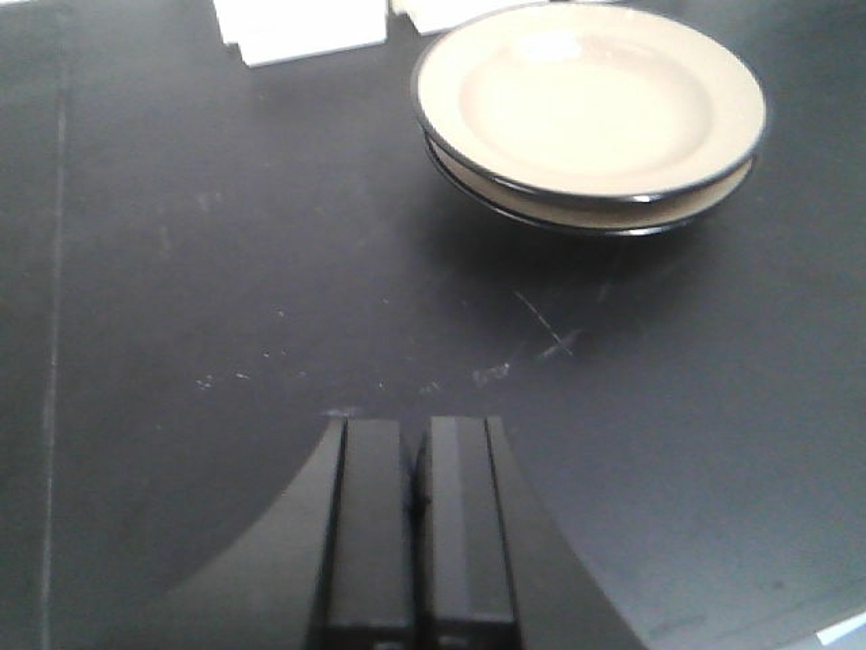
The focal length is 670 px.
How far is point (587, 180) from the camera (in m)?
0.399
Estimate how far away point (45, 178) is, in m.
0.522
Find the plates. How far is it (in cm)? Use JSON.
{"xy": [589, 103], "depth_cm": 47.5}
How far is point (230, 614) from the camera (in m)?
0.069
